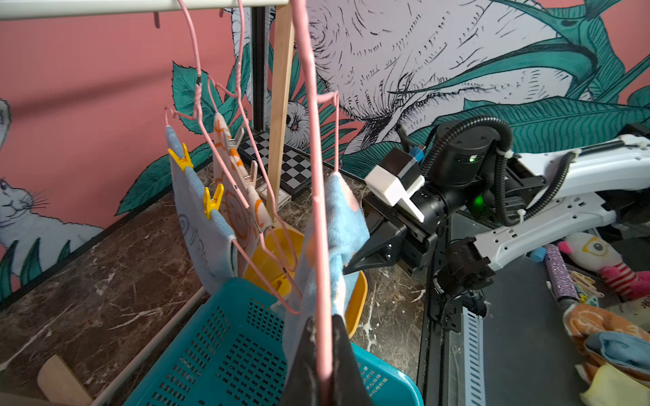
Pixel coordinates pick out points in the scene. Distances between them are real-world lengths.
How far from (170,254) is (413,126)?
730mm

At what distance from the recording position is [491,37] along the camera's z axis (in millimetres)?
525

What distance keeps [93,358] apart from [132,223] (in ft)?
0.85

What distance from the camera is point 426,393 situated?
0.43m

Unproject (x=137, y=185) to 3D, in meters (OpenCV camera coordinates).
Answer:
(-0.460, -0.027, 0.574)

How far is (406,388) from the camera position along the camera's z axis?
0.34m

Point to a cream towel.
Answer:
(238, 211)

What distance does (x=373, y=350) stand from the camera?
1.508ft

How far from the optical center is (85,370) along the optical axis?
0.36 m

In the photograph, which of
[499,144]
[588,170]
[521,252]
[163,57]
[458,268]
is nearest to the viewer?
[499,144]

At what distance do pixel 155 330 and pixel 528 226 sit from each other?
0.70m

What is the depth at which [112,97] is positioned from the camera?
0.46 m

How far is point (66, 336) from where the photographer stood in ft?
1.25

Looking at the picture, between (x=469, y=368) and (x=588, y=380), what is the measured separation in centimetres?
26.8

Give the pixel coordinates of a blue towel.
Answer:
(200, 224)

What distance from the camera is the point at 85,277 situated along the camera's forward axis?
0.44m

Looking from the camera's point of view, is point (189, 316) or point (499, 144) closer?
point (499, 144)

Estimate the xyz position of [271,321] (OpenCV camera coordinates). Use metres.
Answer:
(-0.085, 0.207, 0.404)

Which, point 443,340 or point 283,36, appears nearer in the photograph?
point 283,36
